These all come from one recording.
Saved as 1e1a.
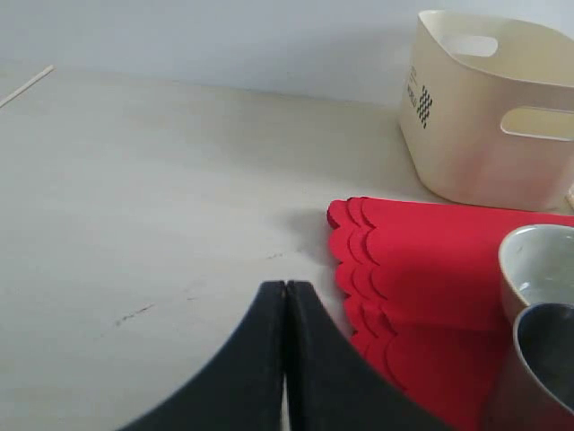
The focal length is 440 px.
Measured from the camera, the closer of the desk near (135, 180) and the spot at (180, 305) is the spot at (180, 305).
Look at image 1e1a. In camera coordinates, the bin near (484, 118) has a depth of 403 mm.
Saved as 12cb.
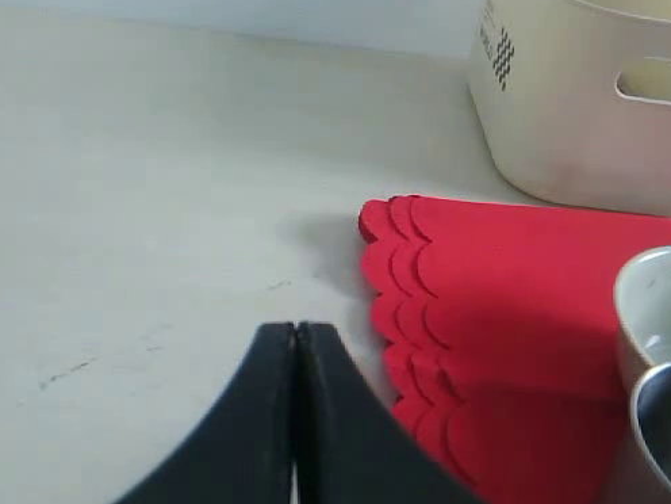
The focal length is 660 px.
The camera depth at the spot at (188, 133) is 496 mm.
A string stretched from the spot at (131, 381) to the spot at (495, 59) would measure 357 mm.
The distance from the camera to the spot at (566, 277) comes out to 406 mm.
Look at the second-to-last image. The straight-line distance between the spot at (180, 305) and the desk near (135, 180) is 176 mm.
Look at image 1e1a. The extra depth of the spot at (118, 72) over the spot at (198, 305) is 338 mm.
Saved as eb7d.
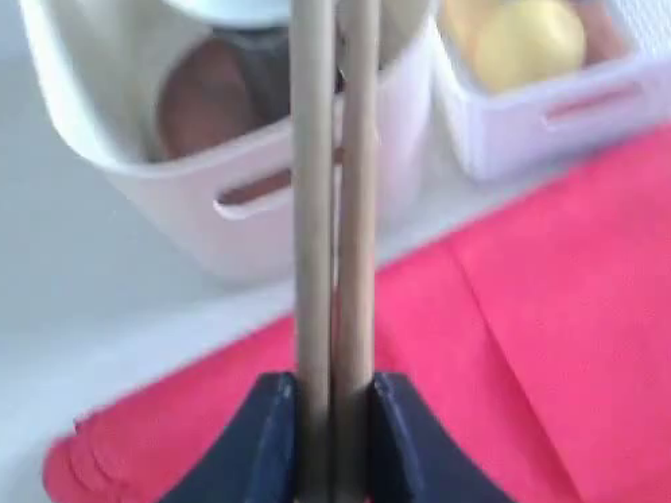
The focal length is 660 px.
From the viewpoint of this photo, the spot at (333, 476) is 112 mm away.
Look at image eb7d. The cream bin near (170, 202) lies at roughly 292 mm from the camera.
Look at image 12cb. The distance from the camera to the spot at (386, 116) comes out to 552 mm.
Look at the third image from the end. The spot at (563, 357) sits 256 mm from the camera.
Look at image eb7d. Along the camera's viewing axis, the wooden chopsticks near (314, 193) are 102 mm out.
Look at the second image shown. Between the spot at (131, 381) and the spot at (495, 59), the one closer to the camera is the spot at (131, 381).
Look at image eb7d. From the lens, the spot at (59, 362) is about 392 mm away.
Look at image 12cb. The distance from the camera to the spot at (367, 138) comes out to 522 mm.
